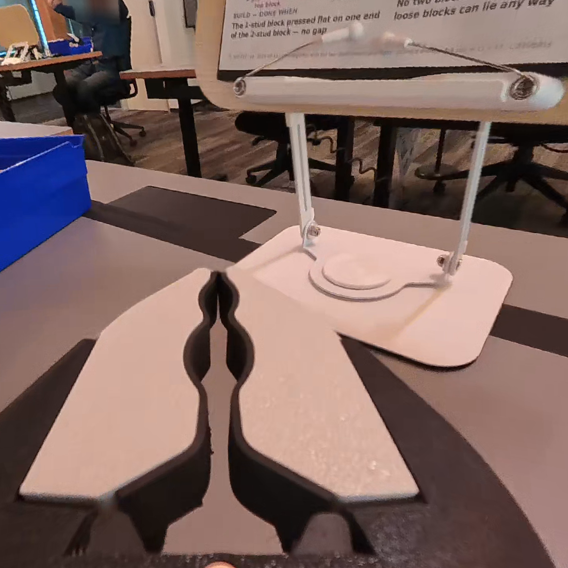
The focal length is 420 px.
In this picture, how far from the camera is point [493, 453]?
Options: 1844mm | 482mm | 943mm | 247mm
247mm
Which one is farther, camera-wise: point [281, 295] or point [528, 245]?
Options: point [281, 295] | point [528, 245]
point [528, 245]
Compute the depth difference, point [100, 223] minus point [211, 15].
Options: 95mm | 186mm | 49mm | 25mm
186mm
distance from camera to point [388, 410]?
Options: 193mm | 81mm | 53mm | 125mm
81mm
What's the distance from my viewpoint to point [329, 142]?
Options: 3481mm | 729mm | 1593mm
3481mm
